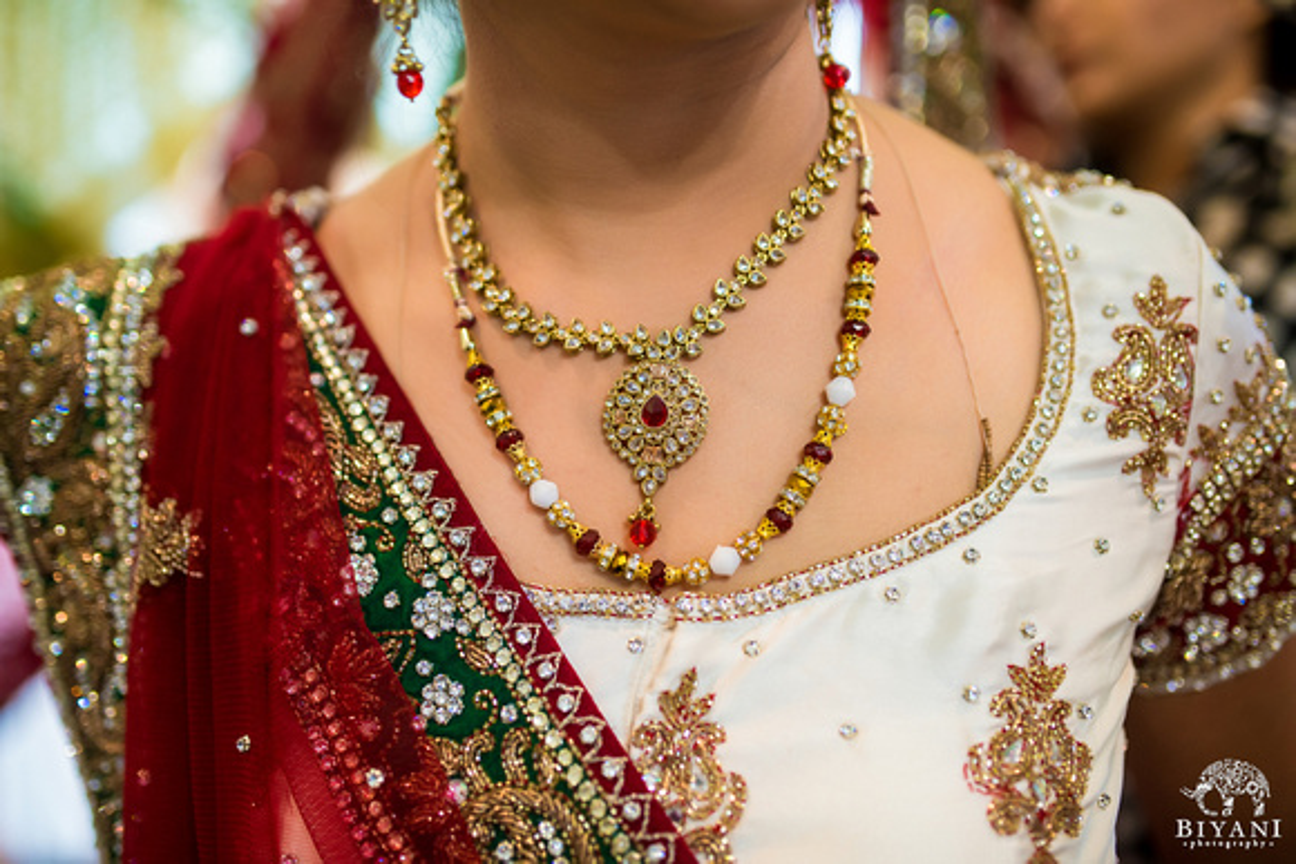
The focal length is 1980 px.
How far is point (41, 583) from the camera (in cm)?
68.4
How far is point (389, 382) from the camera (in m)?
0.648
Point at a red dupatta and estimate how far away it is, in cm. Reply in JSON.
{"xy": [293, 610], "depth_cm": 61.3}
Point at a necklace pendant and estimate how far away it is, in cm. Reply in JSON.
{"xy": [653, 429], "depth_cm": 62.8}
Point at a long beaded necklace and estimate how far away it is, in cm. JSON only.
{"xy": [823, 418], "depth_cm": 62.4}
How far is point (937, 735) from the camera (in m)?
0.585
